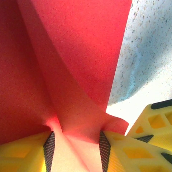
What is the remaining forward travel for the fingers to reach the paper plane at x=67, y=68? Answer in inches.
0.3
